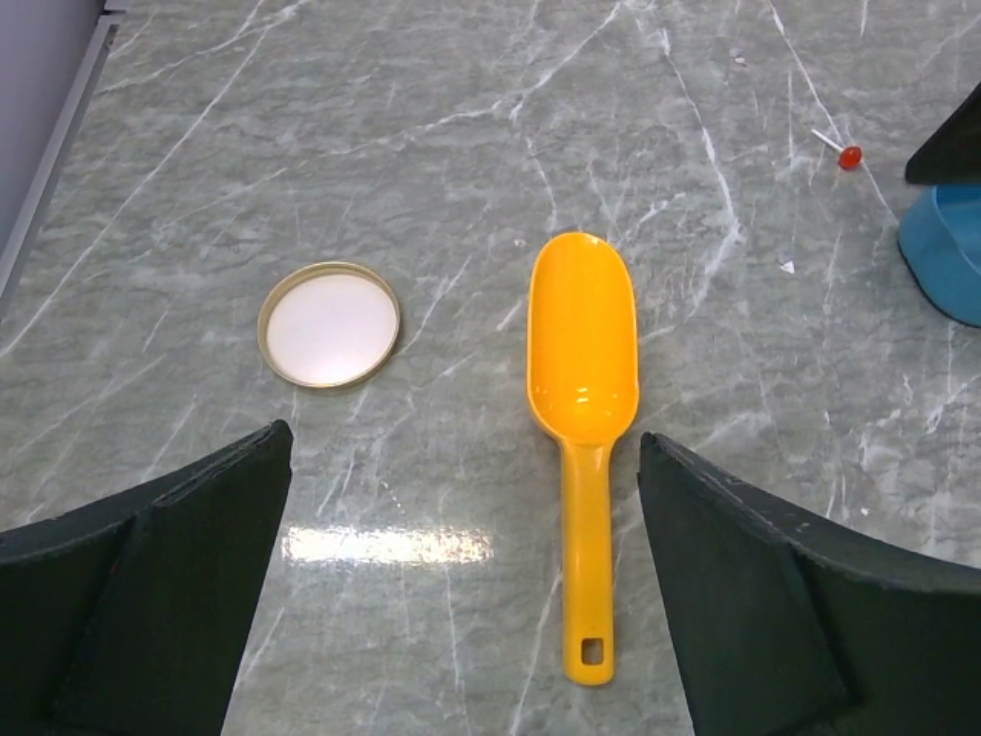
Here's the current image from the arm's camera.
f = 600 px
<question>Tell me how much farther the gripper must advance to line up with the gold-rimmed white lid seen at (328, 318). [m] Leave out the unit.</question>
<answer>0.179</answer>
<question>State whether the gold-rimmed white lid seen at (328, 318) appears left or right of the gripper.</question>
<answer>left</answer>
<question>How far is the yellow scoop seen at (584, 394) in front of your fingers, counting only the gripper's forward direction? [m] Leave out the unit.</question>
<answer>0.116</answer>
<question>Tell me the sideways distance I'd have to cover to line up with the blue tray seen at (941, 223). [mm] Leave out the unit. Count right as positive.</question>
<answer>276</answer>
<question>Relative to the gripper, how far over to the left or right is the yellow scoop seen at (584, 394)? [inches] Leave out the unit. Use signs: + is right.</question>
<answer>2.2</answer>
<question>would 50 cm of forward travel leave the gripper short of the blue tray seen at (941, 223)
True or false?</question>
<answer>false</answer>
